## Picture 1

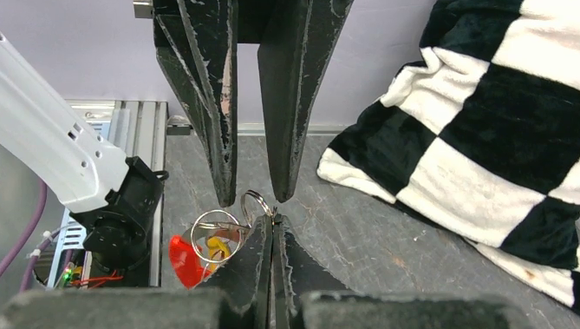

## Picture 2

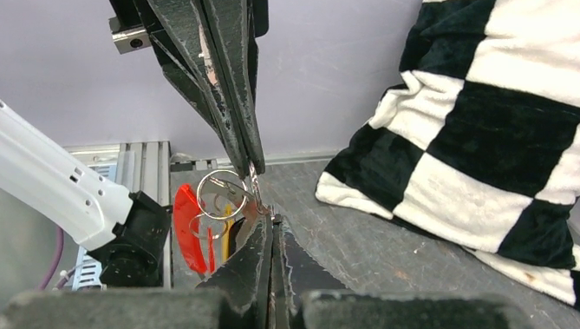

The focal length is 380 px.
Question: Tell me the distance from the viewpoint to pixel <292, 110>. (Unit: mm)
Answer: 747 mm.

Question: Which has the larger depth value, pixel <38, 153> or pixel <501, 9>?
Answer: Pixel <501, 9>.

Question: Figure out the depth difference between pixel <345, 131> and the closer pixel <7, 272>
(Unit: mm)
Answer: 333 mm.

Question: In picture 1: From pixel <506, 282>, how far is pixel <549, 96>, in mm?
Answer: 270 mm.

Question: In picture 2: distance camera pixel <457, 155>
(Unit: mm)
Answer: 556 mm.

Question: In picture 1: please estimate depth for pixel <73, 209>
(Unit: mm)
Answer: 353 mm.

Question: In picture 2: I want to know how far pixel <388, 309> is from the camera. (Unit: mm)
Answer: 33 mm.

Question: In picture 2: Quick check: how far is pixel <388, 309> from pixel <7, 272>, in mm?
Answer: 608 mm.

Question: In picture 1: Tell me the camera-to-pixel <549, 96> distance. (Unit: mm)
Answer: 471 mm.

